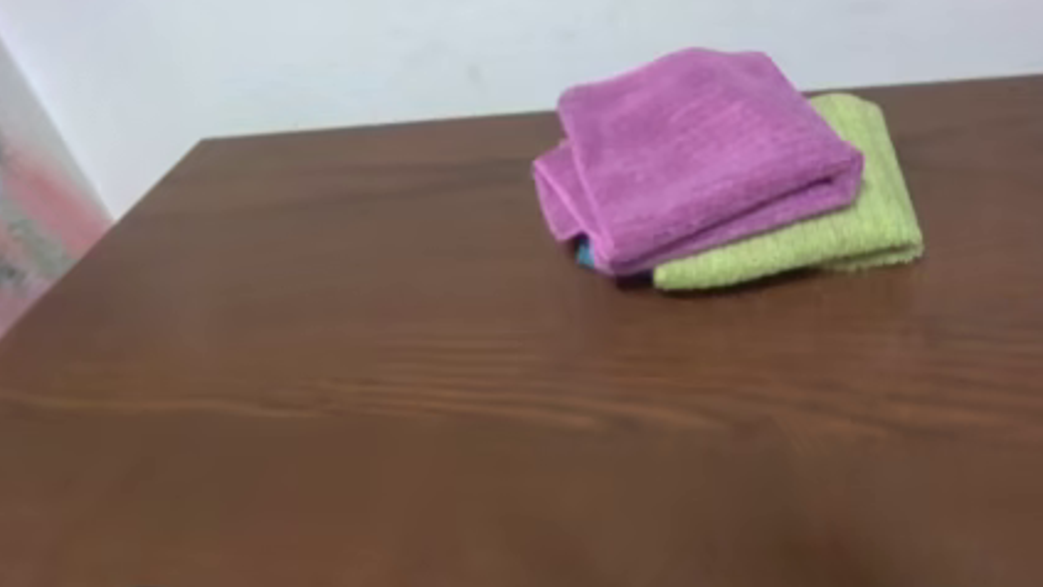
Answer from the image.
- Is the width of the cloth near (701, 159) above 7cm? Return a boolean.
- True
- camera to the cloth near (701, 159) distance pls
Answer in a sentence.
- Seen from the camera, the cloth near (701, 159) lies at a depth of 43.5cm.
